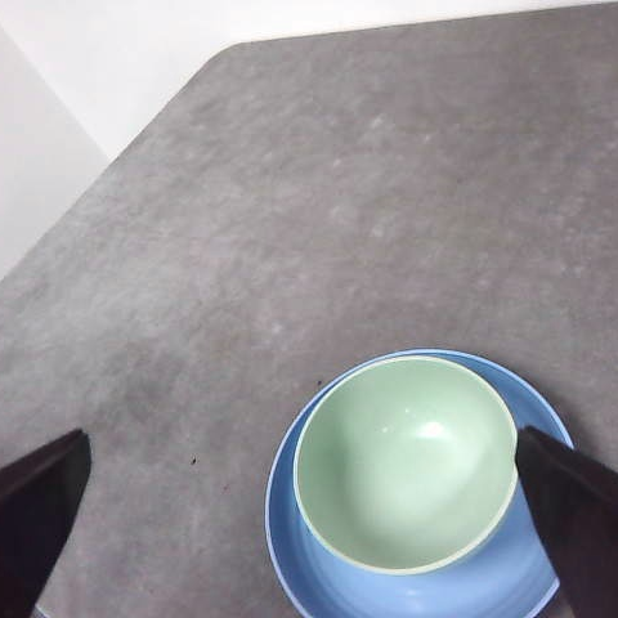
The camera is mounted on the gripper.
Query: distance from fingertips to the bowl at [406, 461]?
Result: 29.1 cm.
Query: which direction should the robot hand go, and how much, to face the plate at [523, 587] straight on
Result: 12.2 cm to the right; 19.1 cm down.
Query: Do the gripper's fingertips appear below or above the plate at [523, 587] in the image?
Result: Above.
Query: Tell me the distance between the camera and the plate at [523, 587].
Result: 32.4 cm.
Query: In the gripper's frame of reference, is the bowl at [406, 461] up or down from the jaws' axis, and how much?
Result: 16.9 cm down.
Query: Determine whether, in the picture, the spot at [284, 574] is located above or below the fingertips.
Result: Below.
